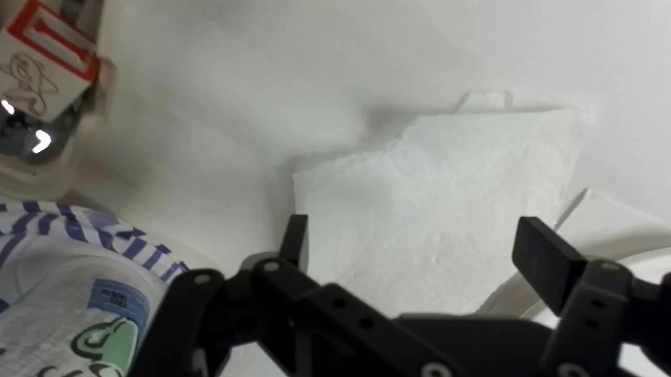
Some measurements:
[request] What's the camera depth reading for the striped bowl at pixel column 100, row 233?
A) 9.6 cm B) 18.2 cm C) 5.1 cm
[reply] B) 18.2 cm
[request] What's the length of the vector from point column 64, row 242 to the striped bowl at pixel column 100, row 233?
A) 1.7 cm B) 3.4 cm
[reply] B) 3.4 cm
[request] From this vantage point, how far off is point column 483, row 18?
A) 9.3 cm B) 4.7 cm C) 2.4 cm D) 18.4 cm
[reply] D) 18.4 cm
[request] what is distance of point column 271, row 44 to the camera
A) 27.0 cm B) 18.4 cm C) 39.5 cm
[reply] B) 18.4 cm
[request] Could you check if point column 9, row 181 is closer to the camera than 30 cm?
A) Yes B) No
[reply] A) Yes
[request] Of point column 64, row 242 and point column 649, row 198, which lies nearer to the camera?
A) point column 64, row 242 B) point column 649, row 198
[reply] A) point column 64, row 242
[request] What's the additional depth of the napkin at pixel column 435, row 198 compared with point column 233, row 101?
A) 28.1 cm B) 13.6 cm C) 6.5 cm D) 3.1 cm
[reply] D) 3.1 cm
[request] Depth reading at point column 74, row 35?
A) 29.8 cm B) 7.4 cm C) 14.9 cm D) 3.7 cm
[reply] C) 14.9 cm
